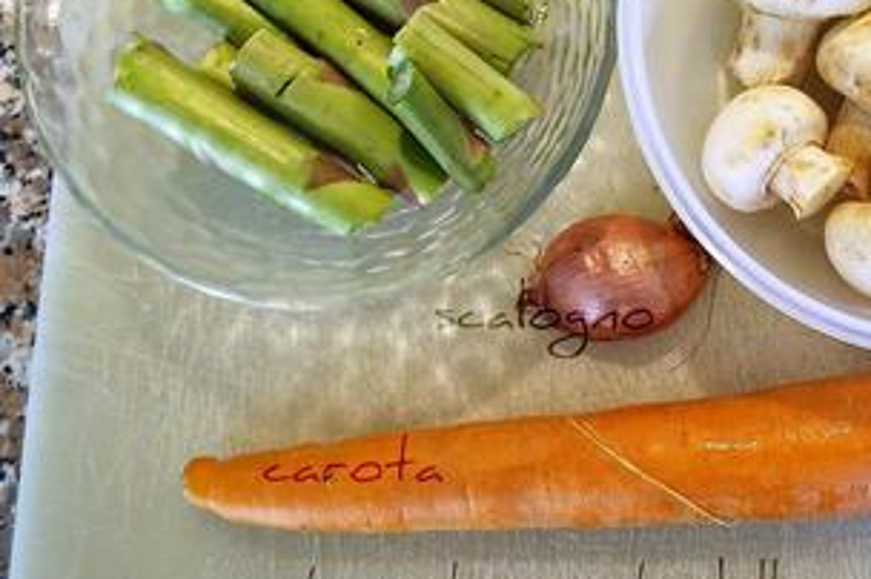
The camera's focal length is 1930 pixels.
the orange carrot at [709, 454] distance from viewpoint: 16.3 in
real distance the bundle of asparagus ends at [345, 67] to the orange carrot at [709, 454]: 4.5 in
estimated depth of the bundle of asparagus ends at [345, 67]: 16.3 in
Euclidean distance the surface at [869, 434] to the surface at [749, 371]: 1.2 in
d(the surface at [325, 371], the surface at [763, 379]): 3.8 in
